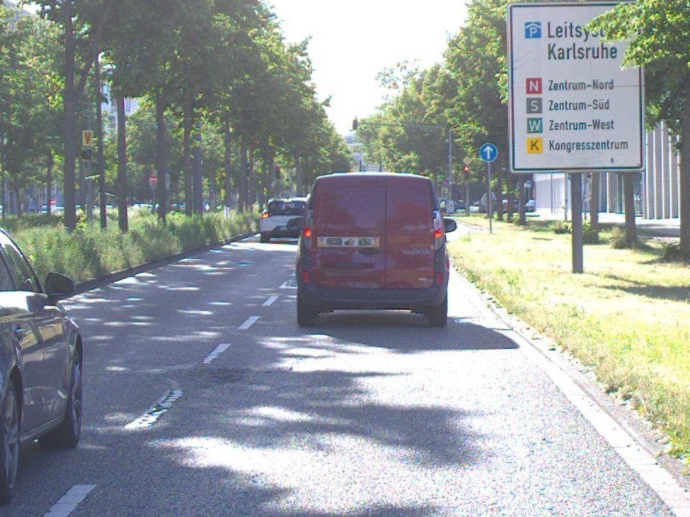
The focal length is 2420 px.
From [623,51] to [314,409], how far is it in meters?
26.9

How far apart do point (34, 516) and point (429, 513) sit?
1857 mm

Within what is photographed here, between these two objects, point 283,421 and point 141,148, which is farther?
point 141,148

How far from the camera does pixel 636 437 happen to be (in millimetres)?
14690

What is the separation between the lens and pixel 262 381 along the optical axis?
18968 millimetres

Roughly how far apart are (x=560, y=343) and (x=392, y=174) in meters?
4.29

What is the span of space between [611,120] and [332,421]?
27692 mm

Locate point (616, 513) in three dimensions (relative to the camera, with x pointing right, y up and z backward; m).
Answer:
(1.28, -1.19, -11.37)

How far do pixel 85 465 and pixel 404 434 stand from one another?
2.53m

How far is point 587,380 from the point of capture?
61.6 feet

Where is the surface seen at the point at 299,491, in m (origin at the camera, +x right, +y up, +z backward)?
(-0.23, -1.16, -12.16)

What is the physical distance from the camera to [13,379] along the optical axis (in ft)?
36.6

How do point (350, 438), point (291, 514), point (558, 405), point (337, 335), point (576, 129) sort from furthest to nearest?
point (576, 129) → point (337, 335) → point (558, 405) → point (350, 438) → point (291, 514)

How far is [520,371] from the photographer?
65.3ft

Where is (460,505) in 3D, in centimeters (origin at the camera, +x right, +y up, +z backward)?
(56, -118, -1168)

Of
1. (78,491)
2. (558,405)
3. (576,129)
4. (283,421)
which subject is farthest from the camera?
(576,129)

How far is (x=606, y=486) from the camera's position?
1237cm

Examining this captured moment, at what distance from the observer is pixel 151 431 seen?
1516 cm

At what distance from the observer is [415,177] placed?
27.0 meters

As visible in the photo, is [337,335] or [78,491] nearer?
[78,491]

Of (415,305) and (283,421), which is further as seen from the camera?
(415,305)

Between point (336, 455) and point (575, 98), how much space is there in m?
29.5

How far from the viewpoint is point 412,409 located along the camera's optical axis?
654 inches
